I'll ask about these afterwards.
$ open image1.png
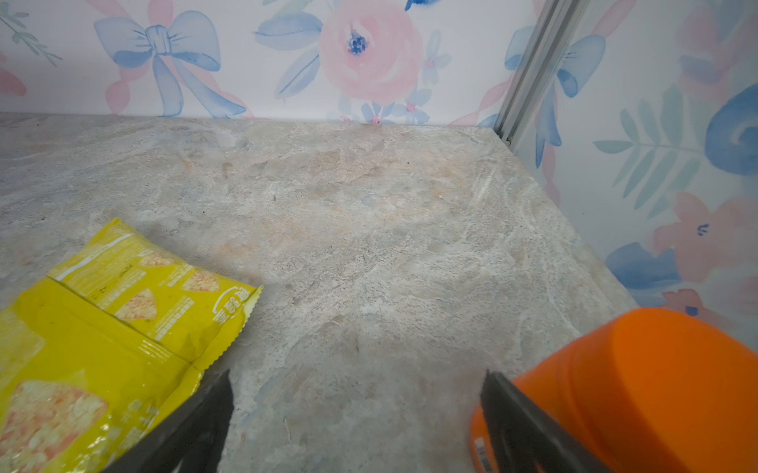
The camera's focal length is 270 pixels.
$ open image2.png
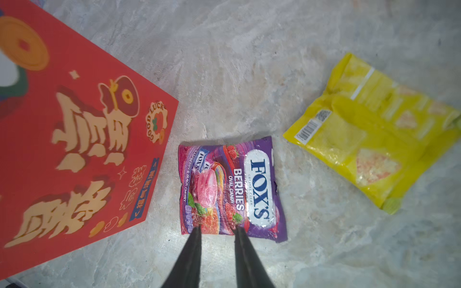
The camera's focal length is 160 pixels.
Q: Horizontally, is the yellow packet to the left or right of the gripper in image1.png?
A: left
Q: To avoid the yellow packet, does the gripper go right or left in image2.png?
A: left
